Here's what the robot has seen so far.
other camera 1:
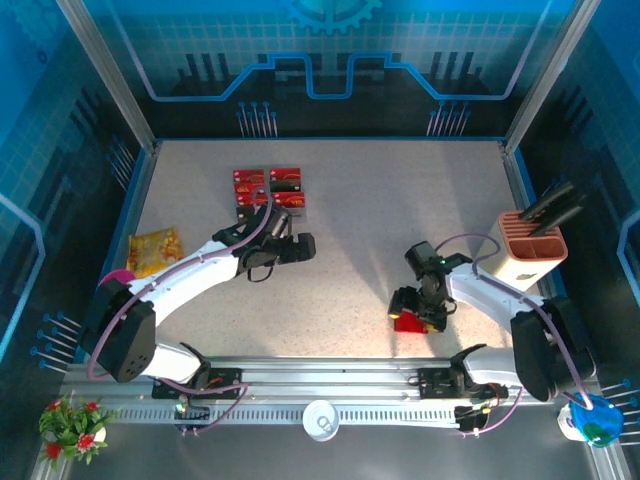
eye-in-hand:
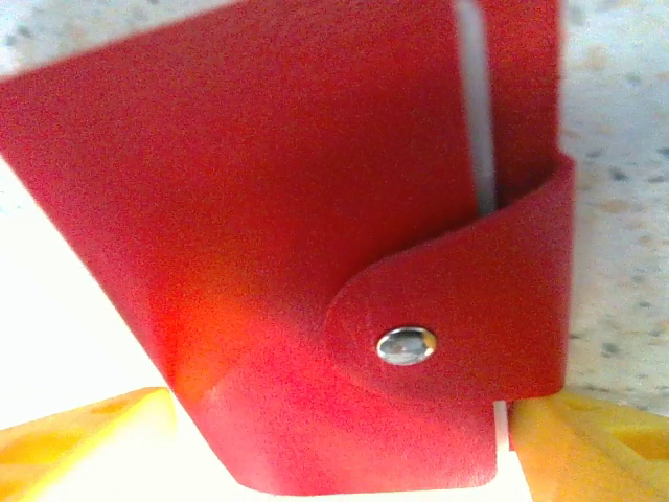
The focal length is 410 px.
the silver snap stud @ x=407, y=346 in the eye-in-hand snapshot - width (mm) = 11
